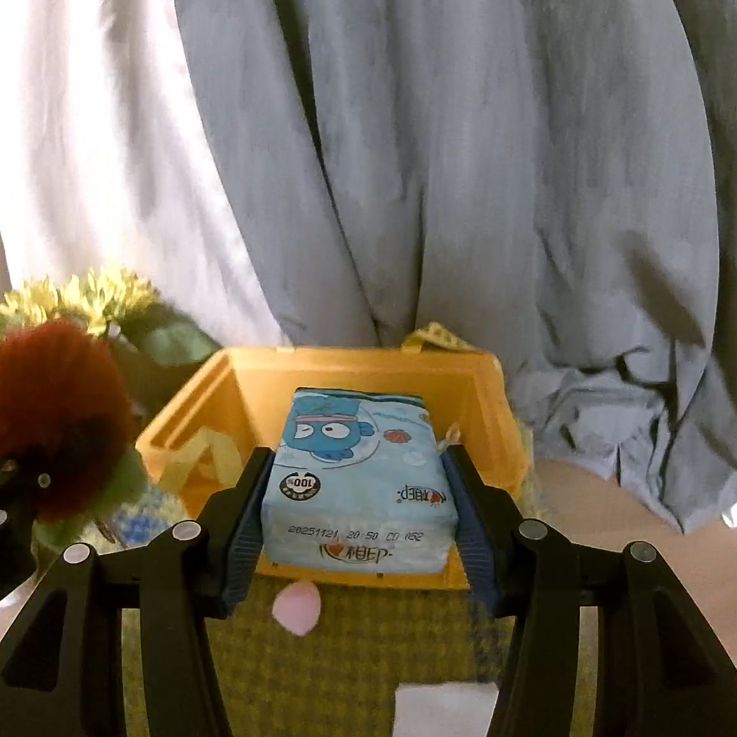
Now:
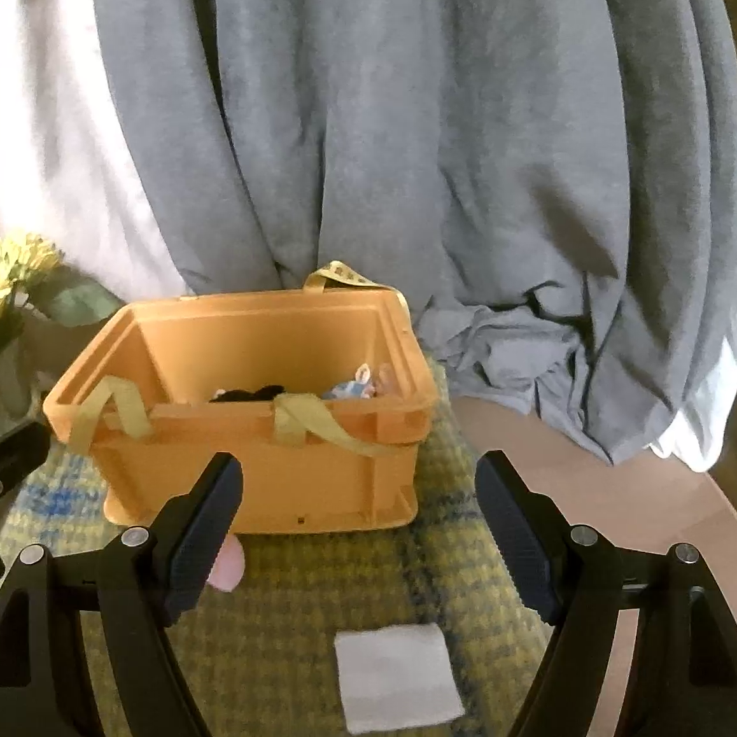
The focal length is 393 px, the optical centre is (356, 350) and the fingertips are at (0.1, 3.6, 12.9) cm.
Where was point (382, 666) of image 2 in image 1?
[437, 715]
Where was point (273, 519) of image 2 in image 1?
[352, 571]
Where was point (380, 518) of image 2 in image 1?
[457, 579]
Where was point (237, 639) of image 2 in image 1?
[301, 679]
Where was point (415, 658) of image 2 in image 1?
[469, 711]
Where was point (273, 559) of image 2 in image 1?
[347, 609]
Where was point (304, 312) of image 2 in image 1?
[400, 372]
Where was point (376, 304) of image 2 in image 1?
[472, 368]
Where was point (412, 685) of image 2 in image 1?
[461, 736]
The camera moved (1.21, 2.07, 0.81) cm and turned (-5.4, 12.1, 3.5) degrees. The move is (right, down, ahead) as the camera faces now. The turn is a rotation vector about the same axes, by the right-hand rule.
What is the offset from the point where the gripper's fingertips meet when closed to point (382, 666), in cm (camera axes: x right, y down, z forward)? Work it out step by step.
In image 1: (437, 715)
Lens distortion: too large to triangulate
Estimated depth ≈ 19.5 cm
Right of the camera ≈ 1.7 cm
Down from the camera ≈ 20.6 cm
From the fingertips = (right, down, depth) - fingertips = (1.7, 20.6, 19.5) - (0.1, 3.6, 12.9) = (1.6, 17.0, 6.6) cm
Between the fingers? no
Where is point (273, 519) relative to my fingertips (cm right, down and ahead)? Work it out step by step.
In image 1: (352, 571)
Lens distortion: too large to triangulate
Estimated depth ≈ 29.7 cm
Right of the camera ≈ -6.8 cm
Down from the camera ≈ 13.9 cm
From the fingertips = (right, down, depth) - fingertips = (-6.8, 13.9, 29.7) - (0.1, 3.6, 12.9) = (-6.9, 10.3, 16.8) cm
Between the fingers? no
